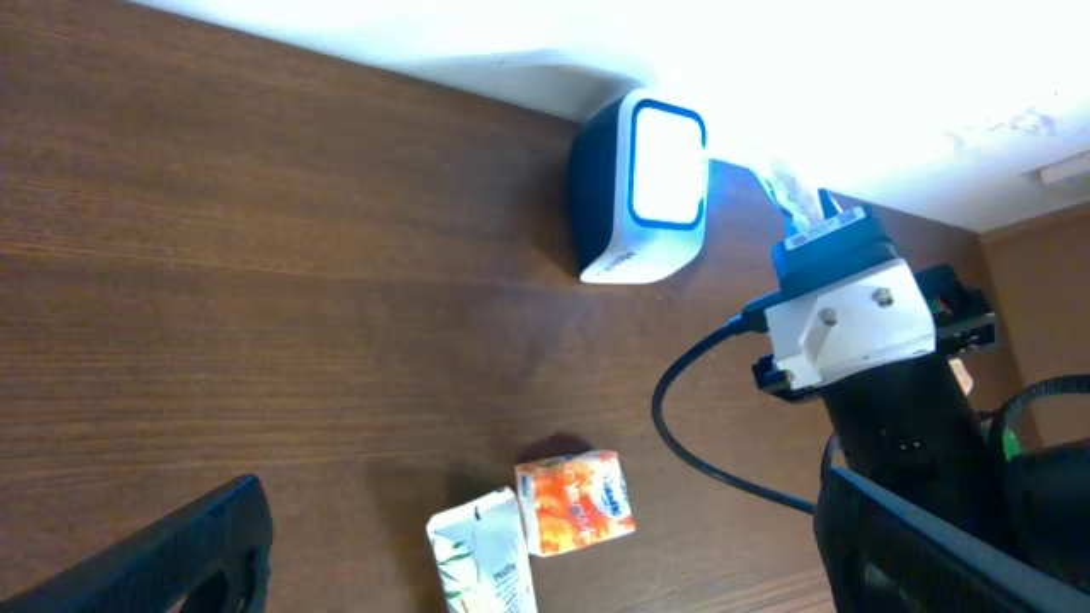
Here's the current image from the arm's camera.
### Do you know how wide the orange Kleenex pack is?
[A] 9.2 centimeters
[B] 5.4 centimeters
[B] 5.4 centimeters

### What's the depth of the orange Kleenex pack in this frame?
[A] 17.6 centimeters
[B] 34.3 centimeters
[B] 34.3 centimeters

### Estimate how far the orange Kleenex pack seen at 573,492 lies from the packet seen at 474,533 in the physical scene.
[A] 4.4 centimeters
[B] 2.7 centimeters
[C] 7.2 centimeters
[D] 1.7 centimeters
[C] 7.2 centimeters

